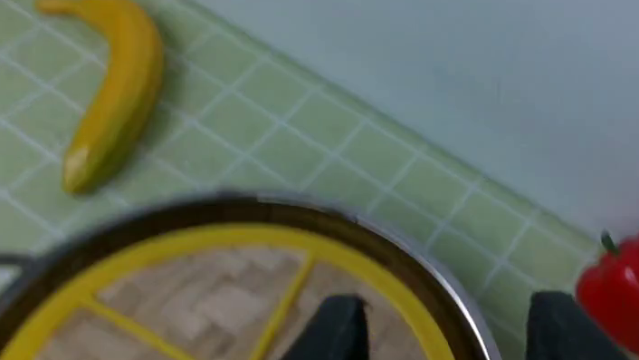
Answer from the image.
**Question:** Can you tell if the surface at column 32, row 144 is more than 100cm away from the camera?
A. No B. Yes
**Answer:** A.

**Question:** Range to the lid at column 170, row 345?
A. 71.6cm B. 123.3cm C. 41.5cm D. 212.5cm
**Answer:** C.

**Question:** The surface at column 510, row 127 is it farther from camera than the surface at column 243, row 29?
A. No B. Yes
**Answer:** A.

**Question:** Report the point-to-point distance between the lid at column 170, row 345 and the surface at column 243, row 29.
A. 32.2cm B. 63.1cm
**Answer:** A.

